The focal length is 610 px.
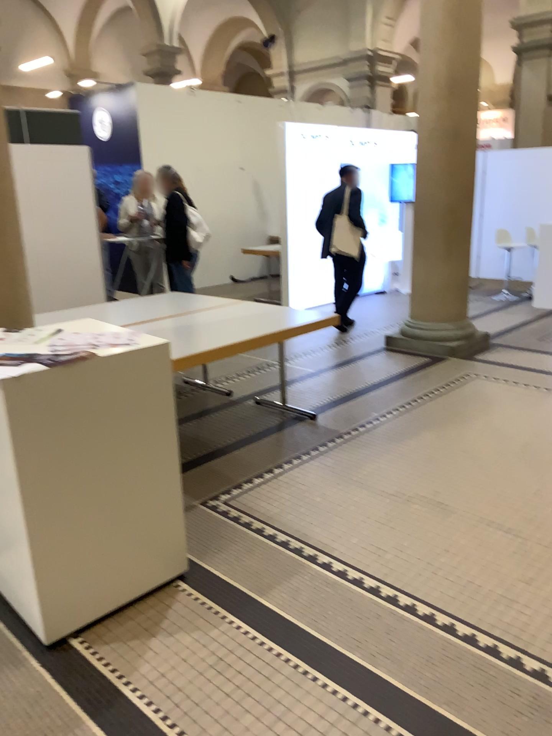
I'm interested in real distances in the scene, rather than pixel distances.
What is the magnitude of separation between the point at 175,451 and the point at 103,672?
2.58 feet

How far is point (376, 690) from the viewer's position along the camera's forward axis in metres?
1.90

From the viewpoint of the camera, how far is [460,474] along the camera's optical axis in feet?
10.8

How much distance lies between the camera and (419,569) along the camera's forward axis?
248cm

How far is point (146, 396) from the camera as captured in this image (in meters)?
2.21

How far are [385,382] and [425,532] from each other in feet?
7.18

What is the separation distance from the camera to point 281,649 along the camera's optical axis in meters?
2.08

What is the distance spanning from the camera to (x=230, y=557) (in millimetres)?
2604

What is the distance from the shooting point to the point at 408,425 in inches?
157

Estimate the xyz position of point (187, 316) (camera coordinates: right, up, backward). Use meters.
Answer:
(-0.55, 0.30, -3.71)

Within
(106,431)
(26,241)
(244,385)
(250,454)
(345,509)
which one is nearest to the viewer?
(106,431)

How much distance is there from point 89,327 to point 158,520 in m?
0.83

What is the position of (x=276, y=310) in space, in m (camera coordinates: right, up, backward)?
(-0.01, 0.35, -3.89)

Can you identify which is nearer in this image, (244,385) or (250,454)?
(250,454)

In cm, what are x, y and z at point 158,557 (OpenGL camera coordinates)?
(-47, -75, -239)

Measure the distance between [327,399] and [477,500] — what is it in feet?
5.44

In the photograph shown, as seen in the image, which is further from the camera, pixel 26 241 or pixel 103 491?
pixel 26 241

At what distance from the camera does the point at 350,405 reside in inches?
172

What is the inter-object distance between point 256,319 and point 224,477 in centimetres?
96

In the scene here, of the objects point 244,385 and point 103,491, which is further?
point 244,385

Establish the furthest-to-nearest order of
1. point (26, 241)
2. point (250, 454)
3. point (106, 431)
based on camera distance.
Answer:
1. point (26, 241)
2. point (250, 454)
3. point (106, 431)

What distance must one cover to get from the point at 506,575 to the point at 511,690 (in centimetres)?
61

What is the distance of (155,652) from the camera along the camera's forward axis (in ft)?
6.85
